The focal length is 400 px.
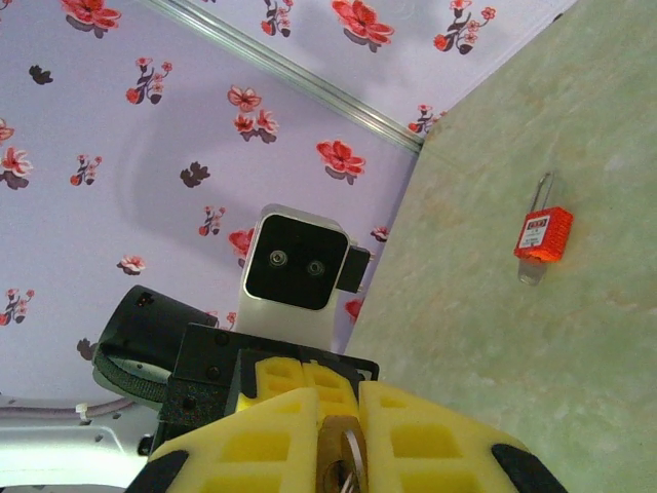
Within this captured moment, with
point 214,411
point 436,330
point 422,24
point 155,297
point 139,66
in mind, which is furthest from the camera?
point 139,66

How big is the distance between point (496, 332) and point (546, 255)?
0.087 metres

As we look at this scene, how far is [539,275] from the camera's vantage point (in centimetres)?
35.7

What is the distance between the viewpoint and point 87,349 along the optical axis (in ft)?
2.297

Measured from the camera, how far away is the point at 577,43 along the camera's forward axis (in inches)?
18.83

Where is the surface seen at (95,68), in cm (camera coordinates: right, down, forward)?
(-46.2, -35.1, 77.6)

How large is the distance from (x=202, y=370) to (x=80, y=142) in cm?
75.4

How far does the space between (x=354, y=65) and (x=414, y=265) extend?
0.441 m

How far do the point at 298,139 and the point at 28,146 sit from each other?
507 mm

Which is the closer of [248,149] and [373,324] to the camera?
[373,324]

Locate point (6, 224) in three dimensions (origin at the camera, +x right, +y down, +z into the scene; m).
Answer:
(-0.570, -0.040, 0.694)

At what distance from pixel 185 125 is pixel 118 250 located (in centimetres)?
27.9

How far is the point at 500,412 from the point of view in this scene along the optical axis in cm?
33.2

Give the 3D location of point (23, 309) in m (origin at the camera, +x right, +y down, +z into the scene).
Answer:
(-0.529, 0.107, 0.679)

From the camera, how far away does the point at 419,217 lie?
2.280 ft

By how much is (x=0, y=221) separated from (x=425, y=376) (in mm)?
751

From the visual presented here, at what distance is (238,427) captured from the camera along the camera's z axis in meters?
0.066

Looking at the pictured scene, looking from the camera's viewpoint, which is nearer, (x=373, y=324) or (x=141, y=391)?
(x=141, y=391)

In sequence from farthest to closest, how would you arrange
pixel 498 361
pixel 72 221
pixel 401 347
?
pixel 72 221 > pixel 401 347 > pixel 498 361

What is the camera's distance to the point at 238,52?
84.8 centimetres

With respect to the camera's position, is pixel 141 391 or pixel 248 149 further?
pixel 248 149

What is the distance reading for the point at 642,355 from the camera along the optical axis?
249 mm

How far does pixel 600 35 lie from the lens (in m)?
0.444
